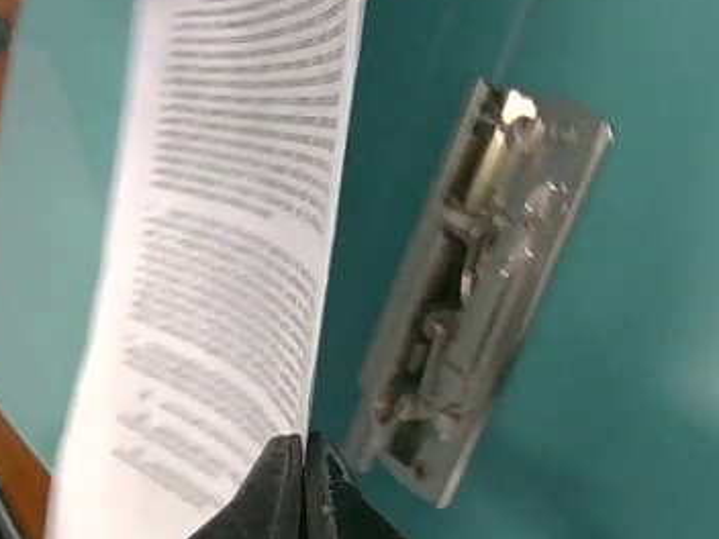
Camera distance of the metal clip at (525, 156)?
188 millimetres
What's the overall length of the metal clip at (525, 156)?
100 millimetres
